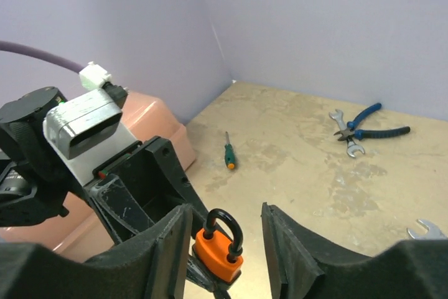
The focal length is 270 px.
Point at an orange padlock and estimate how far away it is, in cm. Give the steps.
Position in the image: (217, 250)
Edge pixels: (200, 231), (242, 257)
Size in the image = √((242 - 200)² + (257 - 231)²) = 49 px
Real size ≈ 3.8 cm
Distance from the camera = focal length · real size / size in the image = 270 · 3.8 / 49 = 20.9 cm
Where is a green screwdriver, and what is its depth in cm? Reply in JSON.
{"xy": [228, 156], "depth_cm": 69.1}
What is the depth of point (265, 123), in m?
0.771
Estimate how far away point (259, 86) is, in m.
0.920
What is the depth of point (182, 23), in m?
0.820
